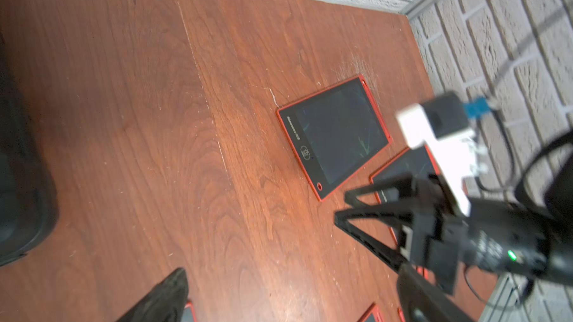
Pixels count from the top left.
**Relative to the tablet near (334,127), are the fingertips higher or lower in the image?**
The fingertips are lower in the image.

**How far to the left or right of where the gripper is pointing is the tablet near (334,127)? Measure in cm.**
Estimate: 6.5 centimeters right.

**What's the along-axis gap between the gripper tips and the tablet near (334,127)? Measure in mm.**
The tablet near (334,127) is 272 millimeters ahead.

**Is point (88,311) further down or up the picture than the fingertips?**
Point (88,311) is further down in the picture.

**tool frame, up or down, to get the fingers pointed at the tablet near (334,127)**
The gripper should go down.

